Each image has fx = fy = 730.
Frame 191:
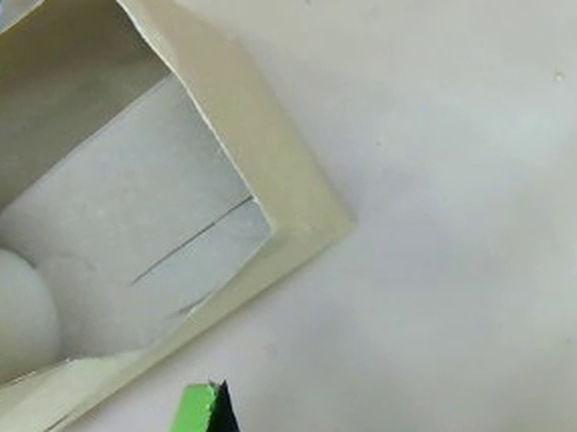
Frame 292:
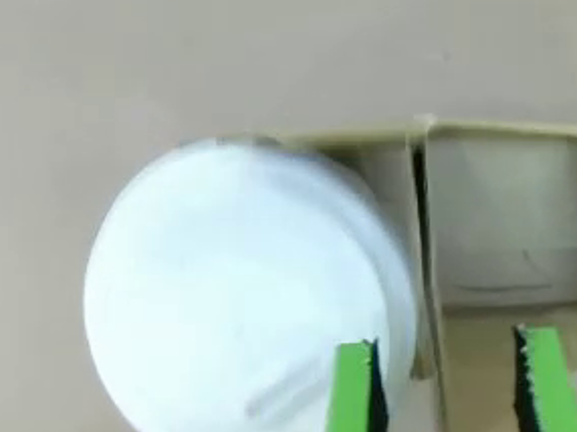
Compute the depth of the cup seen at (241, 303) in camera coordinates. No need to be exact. 7 in
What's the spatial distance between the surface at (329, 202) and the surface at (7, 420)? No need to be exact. 12 in
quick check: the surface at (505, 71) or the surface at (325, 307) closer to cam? The surface at (325, 307)
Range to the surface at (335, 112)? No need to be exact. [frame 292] 14 in
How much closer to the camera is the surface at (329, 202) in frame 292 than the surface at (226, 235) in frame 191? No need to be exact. 3 in
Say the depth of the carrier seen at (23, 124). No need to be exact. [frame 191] 9 in
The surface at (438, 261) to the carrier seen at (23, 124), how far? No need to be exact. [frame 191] 6 in
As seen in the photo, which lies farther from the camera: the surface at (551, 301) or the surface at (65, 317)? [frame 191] The surface at (65, 317)
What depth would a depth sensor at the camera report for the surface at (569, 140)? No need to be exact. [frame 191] 9 in
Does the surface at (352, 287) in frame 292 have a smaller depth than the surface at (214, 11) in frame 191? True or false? True
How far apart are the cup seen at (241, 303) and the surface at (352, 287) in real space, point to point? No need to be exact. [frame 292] 1 in
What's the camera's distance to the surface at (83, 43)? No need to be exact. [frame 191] 8 in
